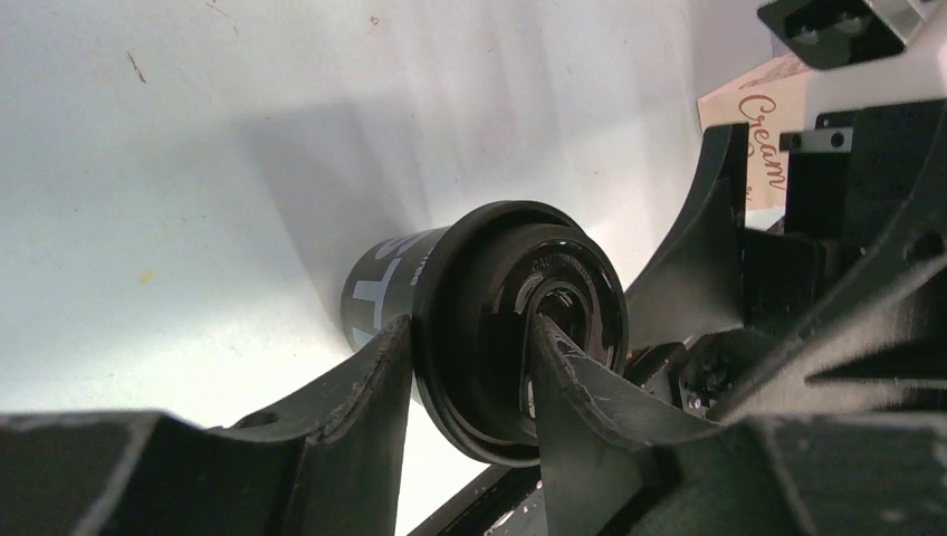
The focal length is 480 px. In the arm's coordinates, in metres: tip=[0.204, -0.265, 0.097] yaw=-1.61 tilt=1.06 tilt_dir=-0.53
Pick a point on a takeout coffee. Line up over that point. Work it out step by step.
Takeout coffee: pixel (493, 280)
Spot straight below the gripper: (470, 327)
Error right in the picture: about -0.005 m (measured parallel to the ground, though from here the point appears right of the landing spot)
Error up in the picture: about 0.015 m
Picture right, in the arm's axes = (cos(yaw), sin(yaw)) = (cos(-1.61), sin(-1.61)) = (-0.039, -0.999)
Picture up, in the arm's axes = (-sin(yaw), cos(yaw)) = (0.999, -0.039)
Move = error right * picture right + error up * picture up = -0.005 * (-0.039, -0.999) + 0.015 * (0.999, -0.039) = (0.015, 0.004) m
Goal = tip + move = (0.204, -0.265) + (0.015, 0.004) = (0.219, -0.261) m
Distance to move = sqrt(0.015^2 + 0.004^2) = 0.016 m
Already lined up (within 0.02 m)? 0.016 < 0.02, so yes
